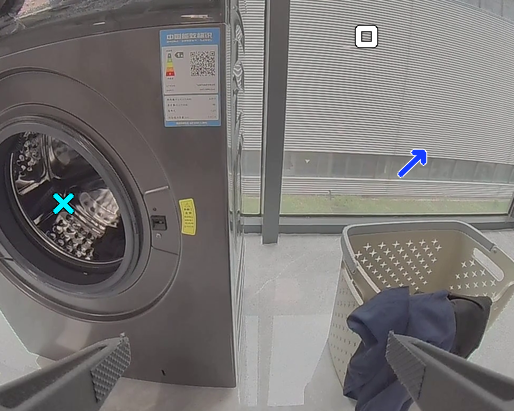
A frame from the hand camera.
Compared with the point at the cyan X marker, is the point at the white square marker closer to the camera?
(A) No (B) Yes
(A) No
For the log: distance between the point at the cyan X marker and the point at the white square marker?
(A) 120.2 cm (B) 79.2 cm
(A) 120.2 cm
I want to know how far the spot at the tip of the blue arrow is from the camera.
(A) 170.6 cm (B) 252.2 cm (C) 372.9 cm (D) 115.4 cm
(D) 115.4 cm
